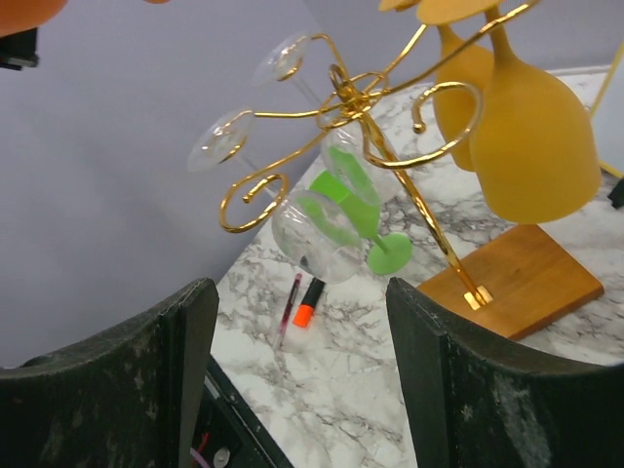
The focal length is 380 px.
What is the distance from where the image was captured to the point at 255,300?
72.5cm

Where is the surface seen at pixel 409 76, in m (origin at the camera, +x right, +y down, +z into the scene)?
(0.210, -0.358, 0.849)

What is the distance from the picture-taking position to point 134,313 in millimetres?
791

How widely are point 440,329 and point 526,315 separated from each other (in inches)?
14.84

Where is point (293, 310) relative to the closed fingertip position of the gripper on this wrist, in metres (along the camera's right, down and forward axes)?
(-0.030, 0.105, 0.500)

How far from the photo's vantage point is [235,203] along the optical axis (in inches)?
34.10

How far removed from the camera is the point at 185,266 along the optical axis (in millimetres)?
832

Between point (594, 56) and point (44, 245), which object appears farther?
point (44, 245)

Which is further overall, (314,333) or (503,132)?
(314,333)

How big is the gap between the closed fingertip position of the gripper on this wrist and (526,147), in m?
0.196

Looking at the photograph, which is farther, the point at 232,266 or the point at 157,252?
the point at 232,266

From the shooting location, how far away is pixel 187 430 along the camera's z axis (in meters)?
0.114

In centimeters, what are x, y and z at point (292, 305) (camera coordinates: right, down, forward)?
(-3.8, 11.8, 65.5)

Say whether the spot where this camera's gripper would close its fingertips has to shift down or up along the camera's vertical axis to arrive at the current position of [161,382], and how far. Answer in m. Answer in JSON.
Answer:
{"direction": "down", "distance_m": 0.017}

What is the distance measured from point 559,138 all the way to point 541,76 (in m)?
0.041

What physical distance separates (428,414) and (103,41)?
2.580 feet

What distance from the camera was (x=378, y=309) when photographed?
54.8 cm

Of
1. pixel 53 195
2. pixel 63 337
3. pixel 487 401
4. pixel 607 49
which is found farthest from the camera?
pixel 63 337

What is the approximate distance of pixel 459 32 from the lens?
68.0 cm

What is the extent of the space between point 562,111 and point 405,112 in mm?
593

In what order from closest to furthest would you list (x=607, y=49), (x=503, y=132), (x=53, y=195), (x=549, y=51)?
(x=503, y=132), (x=607, y=49), (x=549, y=51), (x=53, y=195)

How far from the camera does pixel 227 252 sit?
0.882 m

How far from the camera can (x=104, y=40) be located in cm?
65.6

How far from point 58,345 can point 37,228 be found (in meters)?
0.230

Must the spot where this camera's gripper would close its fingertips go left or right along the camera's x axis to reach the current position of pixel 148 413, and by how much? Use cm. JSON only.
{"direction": "left", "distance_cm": 3.3}

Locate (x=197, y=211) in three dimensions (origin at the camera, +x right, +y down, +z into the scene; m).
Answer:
(-0.252, -0.055, 0.819)
